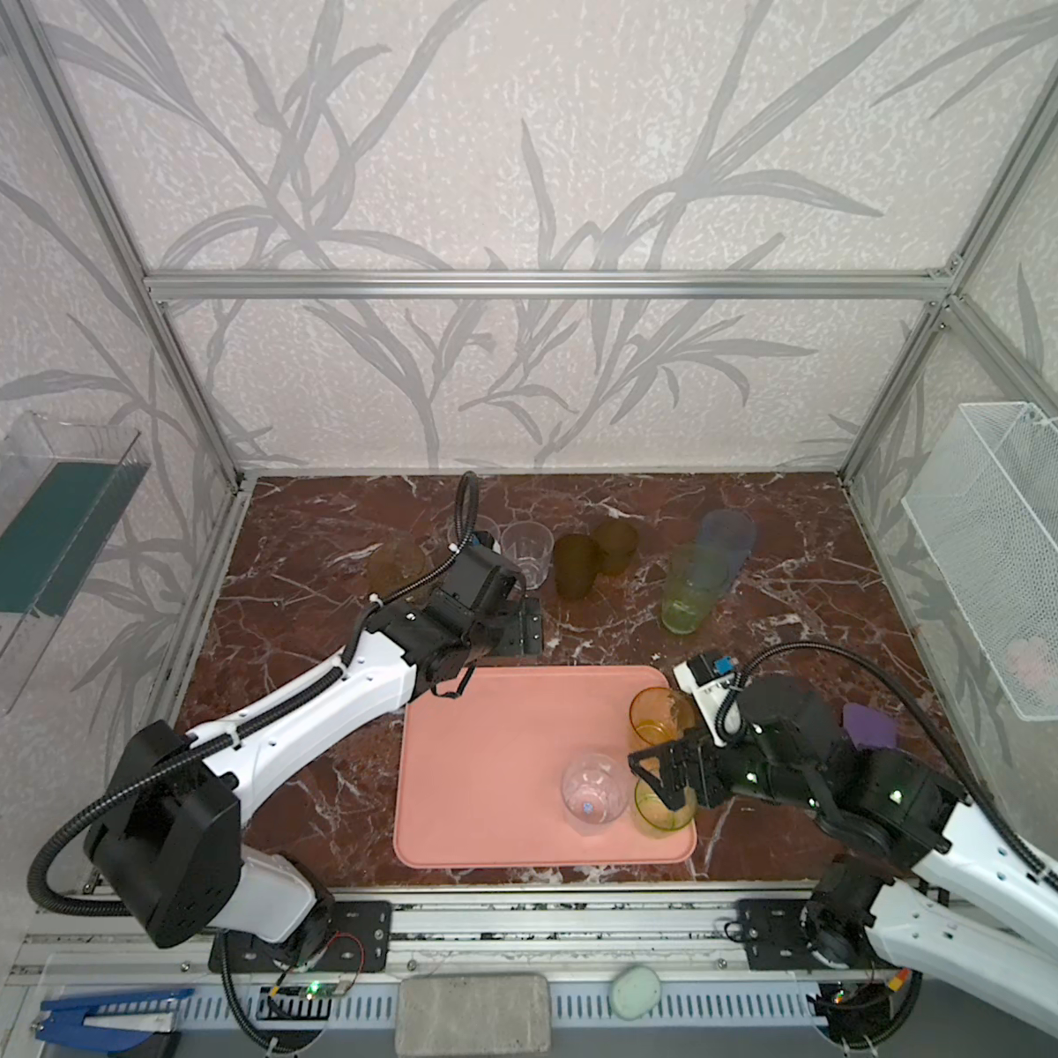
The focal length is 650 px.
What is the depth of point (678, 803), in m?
0.653
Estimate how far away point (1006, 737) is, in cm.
89.7
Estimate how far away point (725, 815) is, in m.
0.842
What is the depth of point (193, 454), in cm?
115.6
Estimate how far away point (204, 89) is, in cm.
78.9
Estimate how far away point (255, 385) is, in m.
1.126
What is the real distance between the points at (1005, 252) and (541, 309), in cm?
65.0
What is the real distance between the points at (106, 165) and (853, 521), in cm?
127.9
